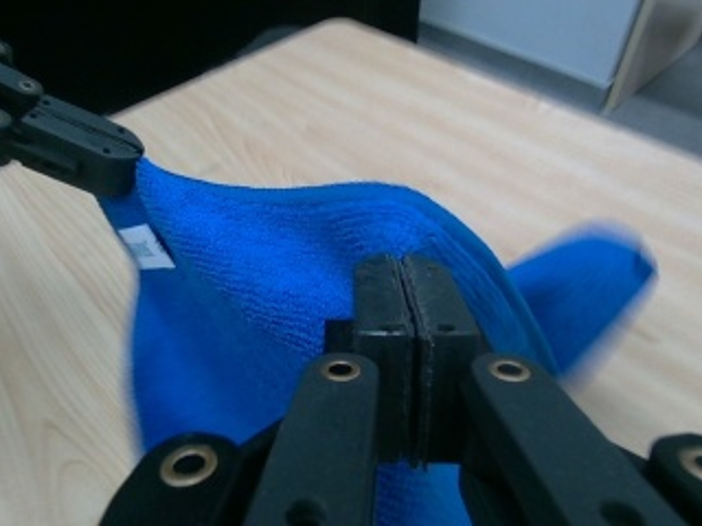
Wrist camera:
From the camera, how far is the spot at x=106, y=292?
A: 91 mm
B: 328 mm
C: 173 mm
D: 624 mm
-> B
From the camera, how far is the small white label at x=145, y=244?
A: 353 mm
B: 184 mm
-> B
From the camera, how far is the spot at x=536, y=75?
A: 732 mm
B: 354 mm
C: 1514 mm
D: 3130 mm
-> C
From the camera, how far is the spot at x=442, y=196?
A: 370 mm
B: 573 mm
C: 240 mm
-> A
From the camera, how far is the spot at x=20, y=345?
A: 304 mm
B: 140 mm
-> A
